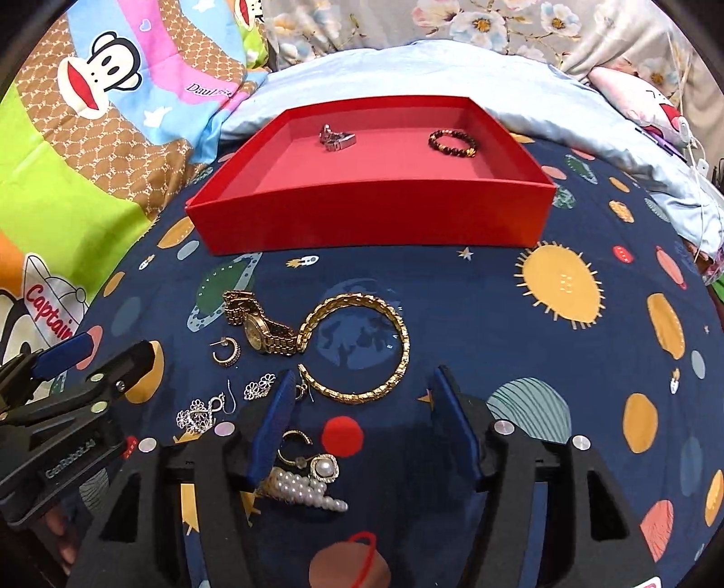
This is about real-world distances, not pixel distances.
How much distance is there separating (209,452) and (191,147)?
1.380 feet

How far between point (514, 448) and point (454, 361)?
0.068m

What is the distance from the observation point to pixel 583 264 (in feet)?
0.501

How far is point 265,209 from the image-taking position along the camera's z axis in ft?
0.517

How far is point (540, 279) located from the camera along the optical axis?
0.150 meters

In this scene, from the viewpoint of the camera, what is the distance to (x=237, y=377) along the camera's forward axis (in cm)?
13.8

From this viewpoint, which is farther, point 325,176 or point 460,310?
point 325,176

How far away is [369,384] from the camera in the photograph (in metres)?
0.130

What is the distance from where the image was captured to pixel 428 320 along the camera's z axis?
0.145m

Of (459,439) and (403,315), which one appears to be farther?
(403,315)

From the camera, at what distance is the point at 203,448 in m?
0.062

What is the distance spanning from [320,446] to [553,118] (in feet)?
1.540

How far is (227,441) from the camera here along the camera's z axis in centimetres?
6.7

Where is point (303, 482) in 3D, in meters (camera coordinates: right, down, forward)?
(-0.025, 0.073, 0.097)

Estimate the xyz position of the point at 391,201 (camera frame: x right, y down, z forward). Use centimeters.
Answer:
(1.6, -5.7, 14.9)

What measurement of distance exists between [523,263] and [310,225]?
138 millimetres

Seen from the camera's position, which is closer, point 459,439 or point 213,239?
point 459,439

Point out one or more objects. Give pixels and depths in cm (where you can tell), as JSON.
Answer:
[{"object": "red tray", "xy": [362, 212], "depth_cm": 15.7}, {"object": "pale blue pillow", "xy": [430, 73], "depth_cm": 43.7}, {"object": "dark bead bracelet", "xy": [452, 142]}, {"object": "gold hoop earring", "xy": [228, 350]}, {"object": "silver watch", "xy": [337, 137], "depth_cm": 28.7}, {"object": "gold watch", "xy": [262, 329], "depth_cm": 13.7}]
